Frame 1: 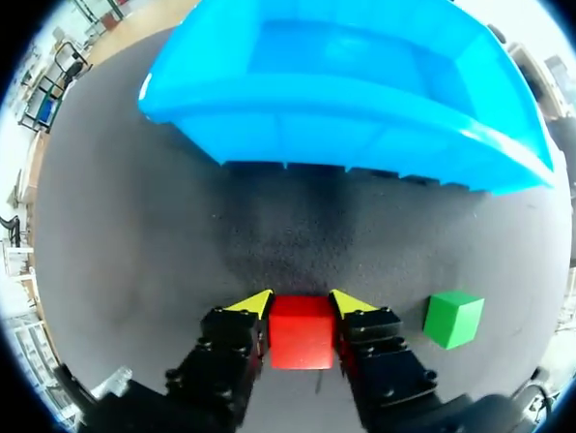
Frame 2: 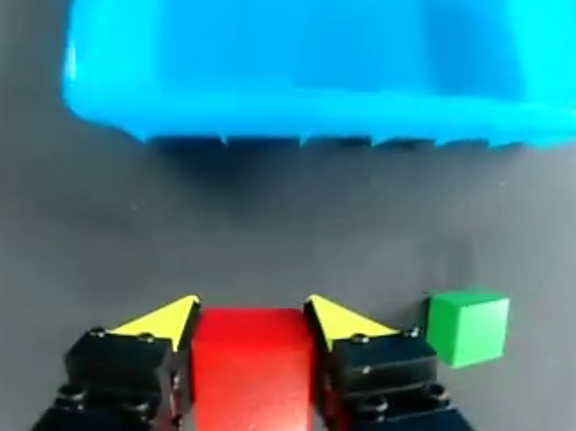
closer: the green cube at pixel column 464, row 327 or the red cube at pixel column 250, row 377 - the red cube
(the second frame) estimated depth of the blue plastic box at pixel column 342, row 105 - 0.10 meters
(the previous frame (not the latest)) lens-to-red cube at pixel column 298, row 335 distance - 0.08 meters
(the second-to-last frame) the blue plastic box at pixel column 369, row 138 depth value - 0.07 meters
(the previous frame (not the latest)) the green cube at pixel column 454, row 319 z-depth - 0.07 meters
